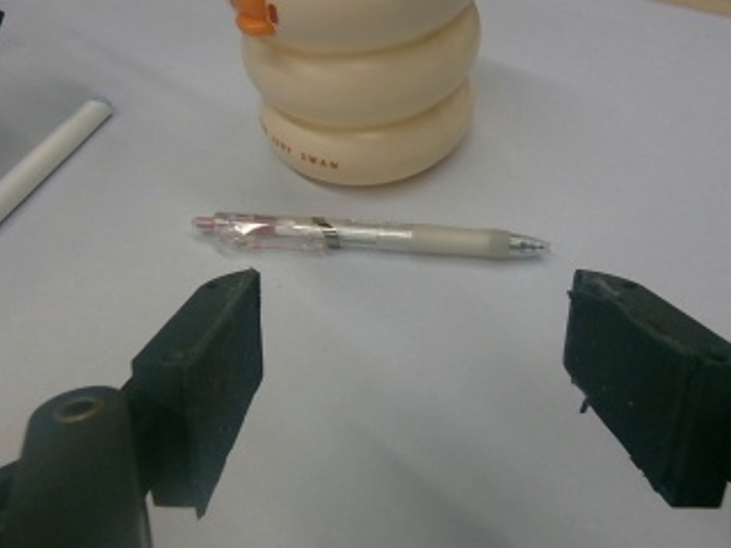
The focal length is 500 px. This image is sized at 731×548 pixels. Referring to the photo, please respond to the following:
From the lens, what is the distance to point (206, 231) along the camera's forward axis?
216 mm

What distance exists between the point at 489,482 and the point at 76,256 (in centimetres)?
19.1

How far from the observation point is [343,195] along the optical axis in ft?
0.739

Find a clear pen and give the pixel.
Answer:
[366, 236]

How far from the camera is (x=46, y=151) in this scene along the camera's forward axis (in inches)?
9.96

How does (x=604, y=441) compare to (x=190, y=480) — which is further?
(x=604, y=441)

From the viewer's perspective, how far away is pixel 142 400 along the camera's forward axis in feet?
0.223

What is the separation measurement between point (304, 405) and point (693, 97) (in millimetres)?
243

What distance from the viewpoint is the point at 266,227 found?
0.671ft

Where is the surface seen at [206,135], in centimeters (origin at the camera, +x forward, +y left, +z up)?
(26.1, 8.4, 7.3)

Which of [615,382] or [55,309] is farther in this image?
[55,309]

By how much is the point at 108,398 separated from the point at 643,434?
8.1 centimetres

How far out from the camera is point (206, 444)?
0.238ft

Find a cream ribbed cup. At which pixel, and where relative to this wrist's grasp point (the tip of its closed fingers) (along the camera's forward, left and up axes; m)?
[366, 92], offset (0.069, 0.009, 0.075)

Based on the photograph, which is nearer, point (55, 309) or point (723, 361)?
point (723, 361)

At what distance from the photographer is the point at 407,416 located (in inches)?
6.30

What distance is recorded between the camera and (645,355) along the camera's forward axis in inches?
3.07

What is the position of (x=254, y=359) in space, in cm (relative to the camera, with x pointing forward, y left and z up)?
(9.4, 2.1, -1.6)

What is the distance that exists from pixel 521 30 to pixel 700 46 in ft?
0.321
